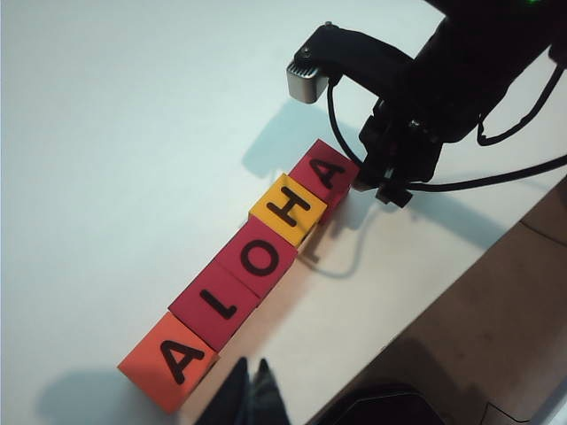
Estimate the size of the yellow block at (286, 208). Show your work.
Actual size ≈ 5.2 cm
Endpoints: (265, 192), (312, 227)
Apparent size = √((312 - 265)² + (227 - 192)²) = 59 px
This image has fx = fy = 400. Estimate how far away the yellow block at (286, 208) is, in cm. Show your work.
Distance from the camera = focal length × actual size / apparent size = 400 × 5.2 / 59 = 35.3 cm
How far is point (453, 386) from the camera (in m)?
1.10
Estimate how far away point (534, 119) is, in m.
0.50
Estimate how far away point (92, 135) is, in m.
0.41
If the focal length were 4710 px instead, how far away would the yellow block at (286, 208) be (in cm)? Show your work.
Distance from the camera = focal length × actual size / apparent size = 4710 × 5.2 / 59 = 415.1 cm
